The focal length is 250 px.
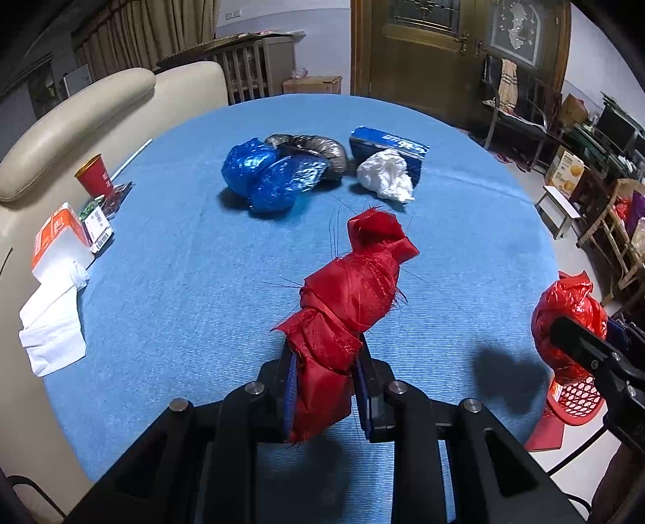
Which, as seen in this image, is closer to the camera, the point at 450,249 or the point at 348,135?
the point at 450,249

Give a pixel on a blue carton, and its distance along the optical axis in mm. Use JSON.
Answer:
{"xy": [395, 145], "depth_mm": 252}

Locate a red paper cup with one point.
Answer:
(95, 177)

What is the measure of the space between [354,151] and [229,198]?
0.533ft

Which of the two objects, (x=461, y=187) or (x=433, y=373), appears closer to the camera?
(x=433, y=373)

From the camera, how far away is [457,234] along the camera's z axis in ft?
0.78

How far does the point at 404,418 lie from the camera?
5.9 cm

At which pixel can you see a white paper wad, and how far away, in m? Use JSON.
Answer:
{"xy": [385, 175], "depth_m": 0.255}

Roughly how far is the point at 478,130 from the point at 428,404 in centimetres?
290.9

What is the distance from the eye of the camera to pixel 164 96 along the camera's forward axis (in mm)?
499

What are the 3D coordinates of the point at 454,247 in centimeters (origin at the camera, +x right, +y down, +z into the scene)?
(13.2, -1.6, 22.4)

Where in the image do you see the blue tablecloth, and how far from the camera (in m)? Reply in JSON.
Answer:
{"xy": [180, 263], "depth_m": 0.223}

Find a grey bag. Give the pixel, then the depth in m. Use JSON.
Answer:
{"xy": [318, 151], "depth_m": 0.257}

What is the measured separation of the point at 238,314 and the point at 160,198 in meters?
0.25

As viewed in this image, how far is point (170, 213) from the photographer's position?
0.903ft

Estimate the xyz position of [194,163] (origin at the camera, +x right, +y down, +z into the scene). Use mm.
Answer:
(-213, -169, 357)

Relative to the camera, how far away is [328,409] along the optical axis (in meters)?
0.09

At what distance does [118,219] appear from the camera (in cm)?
28.4

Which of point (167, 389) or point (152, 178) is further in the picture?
point (152, 178)

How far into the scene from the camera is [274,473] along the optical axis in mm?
113

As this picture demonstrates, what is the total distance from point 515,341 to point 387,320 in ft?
0.40

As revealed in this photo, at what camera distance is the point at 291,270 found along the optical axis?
0.698 feet

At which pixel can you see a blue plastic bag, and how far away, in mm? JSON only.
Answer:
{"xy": [265, 172], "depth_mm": 238}
